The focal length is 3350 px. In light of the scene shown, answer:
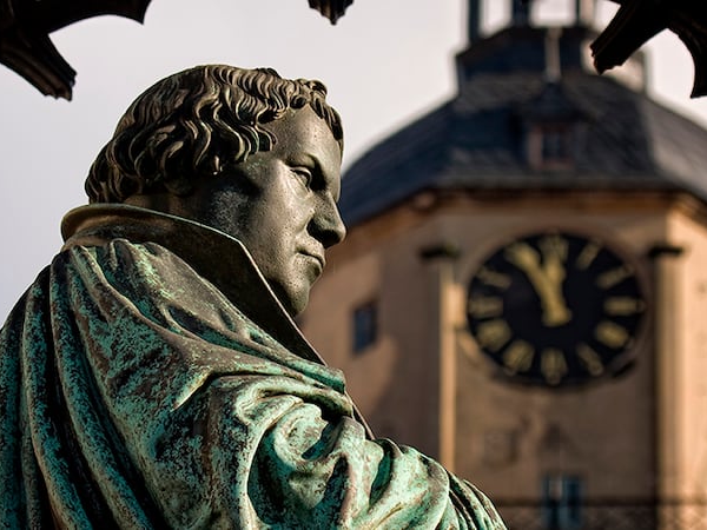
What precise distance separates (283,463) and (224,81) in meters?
0.71

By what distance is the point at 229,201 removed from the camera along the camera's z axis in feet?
15.5

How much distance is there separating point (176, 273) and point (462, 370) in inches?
1535

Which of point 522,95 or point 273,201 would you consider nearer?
point 273,201

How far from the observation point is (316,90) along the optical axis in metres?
4.88

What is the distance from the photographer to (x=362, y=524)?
4.26 m

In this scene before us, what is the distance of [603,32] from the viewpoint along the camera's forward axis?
5213 mm

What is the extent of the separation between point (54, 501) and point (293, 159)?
2.23ft

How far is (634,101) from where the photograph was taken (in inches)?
1797

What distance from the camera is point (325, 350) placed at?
45221 mm

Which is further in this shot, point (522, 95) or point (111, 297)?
point (522, 95)

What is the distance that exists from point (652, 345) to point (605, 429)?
1541 mm

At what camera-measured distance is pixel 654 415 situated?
43.1m

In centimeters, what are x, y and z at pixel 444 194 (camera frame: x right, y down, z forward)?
(118, -91, 4340)

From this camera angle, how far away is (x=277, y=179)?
475cm

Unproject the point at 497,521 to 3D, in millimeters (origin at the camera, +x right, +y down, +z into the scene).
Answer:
(196, 348, 4558)

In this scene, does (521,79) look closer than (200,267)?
No

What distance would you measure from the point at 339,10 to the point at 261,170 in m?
0.70

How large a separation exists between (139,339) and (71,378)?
4.3 inches

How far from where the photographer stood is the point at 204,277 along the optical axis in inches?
183

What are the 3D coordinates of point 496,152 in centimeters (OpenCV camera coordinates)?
(188, -148, 4402)
